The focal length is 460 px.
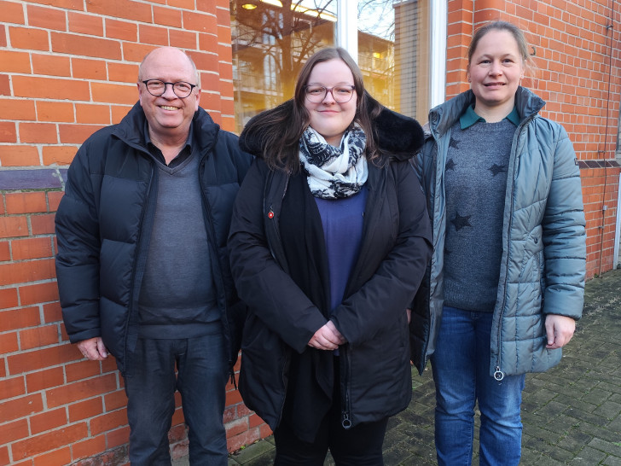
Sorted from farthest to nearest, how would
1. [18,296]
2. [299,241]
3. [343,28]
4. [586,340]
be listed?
[586,340]
[343,28]
[18,296]
[299,241]

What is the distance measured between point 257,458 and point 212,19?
260 cm

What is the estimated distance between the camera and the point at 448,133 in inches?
87.5

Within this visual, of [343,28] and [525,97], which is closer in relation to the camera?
[525,97]

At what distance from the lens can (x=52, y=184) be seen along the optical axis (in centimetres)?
216

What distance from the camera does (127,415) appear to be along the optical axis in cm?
231

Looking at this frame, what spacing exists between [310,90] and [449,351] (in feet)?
4.57

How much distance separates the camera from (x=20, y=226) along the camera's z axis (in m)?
2.12

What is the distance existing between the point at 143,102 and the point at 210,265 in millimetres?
775

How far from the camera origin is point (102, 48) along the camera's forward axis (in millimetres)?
2227

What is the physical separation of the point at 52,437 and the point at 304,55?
2914 millimetres

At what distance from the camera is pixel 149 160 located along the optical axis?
2.06m

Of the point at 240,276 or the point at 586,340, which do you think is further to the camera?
the point at 586,340

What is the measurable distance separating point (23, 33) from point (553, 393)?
4.07m

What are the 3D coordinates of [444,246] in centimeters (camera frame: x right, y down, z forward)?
(64, 6, 221)

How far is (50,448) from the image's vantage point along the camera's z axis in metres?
2.30

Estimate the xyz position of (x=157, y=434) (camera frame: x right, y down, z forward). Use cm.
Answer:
(-72, 95, 220)

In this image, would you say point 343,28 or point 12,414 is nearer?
point 12,414

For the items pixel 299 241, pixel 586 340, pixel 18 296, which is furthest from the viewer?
pixel 586 340

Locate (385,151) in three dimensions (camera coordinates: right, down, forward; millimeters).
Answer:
(315, -343, 1958)

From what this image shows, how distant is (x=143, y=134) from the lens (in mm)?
2068

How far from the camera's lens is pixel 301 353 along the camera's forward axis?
1.84 meters

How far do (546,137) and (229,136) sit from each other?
4.73 feet
